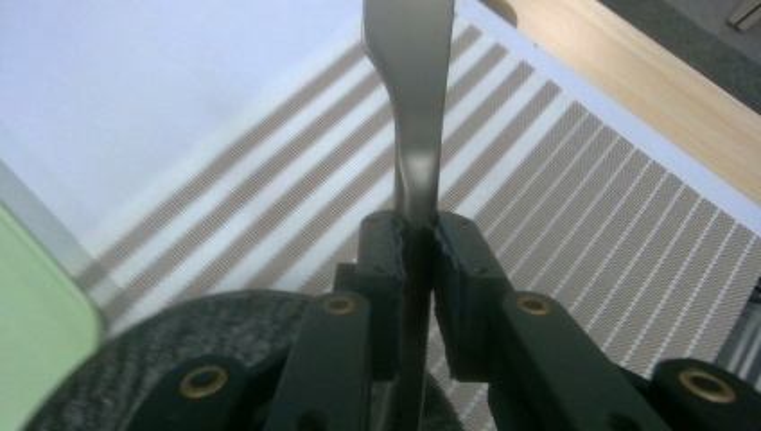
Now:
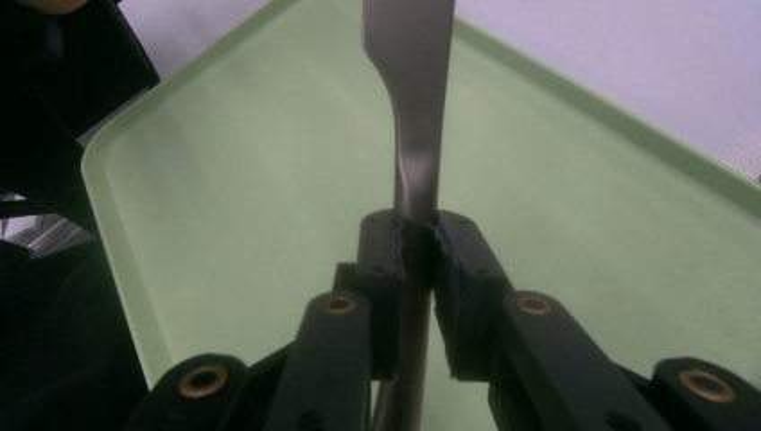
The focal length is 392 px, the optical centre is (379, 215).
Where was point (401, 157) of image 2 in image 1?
moved
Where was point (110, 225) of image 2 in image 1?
out of view
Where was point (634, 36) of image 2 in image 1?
[60, 102]
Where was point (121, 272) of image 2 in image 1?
out of view
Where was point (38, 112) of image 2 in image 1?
out of view
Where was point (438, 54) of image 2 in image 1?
moved
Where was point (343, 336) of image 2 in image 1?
on the gripper
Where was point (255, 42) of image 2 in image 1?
out of view
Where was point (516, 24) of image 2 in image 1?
out of view
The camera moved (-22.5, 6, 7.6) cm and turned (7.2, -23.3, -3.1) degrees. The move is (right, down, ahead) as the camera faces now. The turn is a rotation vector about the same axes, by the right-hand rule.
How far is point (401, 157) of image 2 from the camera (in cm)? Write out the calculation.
Match in image 1: it moved, so can't triangulate
Depth ~ 7.8 cm
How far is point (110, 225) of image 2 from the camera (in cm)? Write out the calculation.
Match in image 1: out of view, so can't triangulate
Depth ~ 26.2 cm
